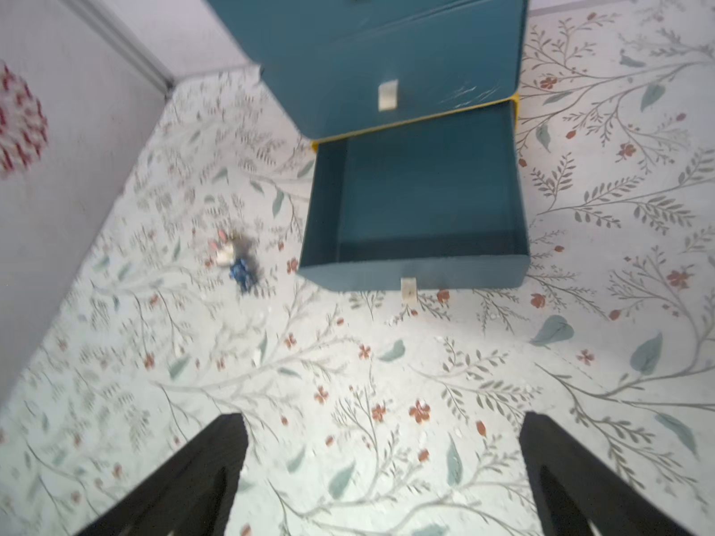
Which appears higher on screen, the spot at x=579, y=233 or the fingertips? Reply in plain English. In the picture, the spot at x=579, y=233 appears higher than the fingertips.
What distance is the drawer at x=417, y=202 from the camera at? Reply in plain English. The photo places the drawer at x=417, y=202 at a depth of 32.4 cm.
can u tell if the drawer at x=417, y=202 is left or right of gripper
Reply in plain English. Relative to the gripper, the drawer at x=417, y=202 is on the right.
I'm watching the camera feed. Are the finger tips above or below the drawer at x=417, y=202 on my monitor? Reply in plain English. The finger tips appear below the drawer at x=417, y=202 in the image.
